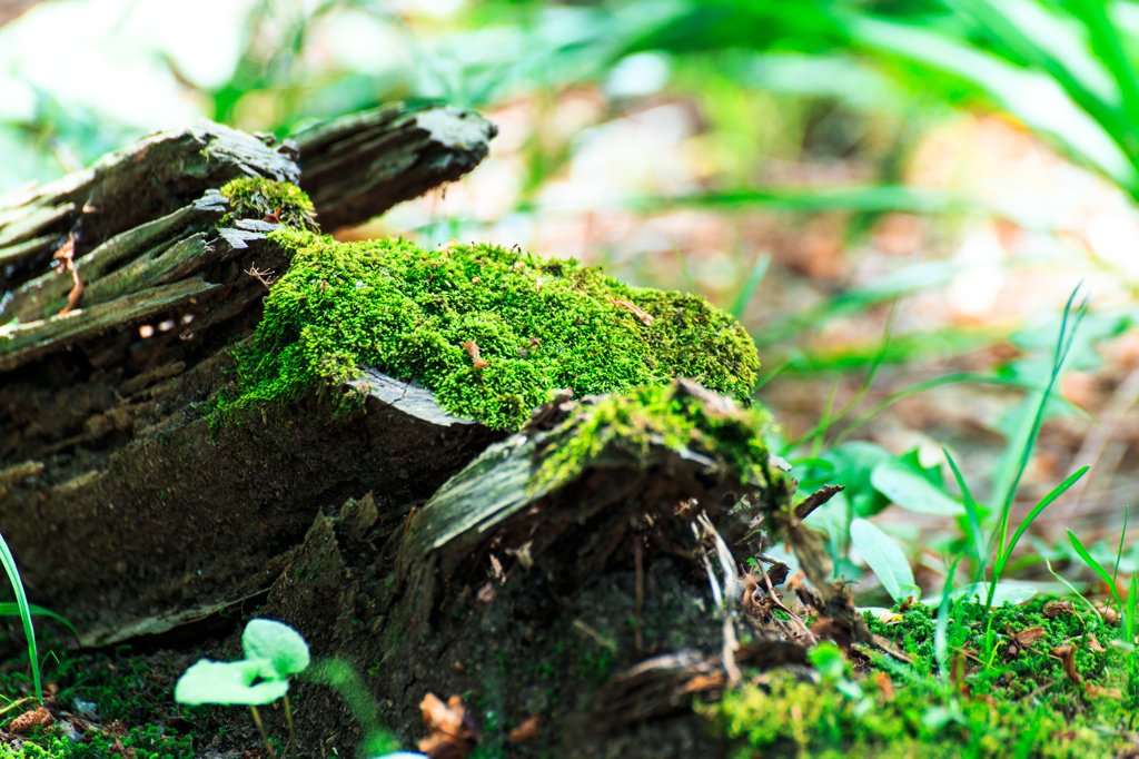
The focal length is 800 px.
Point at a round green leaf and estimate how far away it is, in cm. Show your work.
Pixel: (228, 683)
Edges: (175, 686), (287, 682)
Size in the image = √((287 - 175)² + (686 - 682)²) = 112 px
Actual size ≈ 3.6 cm
Depth = focal length × actual size / size in the image = 800 × 3.6 / 112 = 25.7 cm
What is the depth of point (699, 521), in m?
0.29
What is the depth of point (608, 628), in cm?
27.0
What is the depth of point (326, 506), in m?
0.35
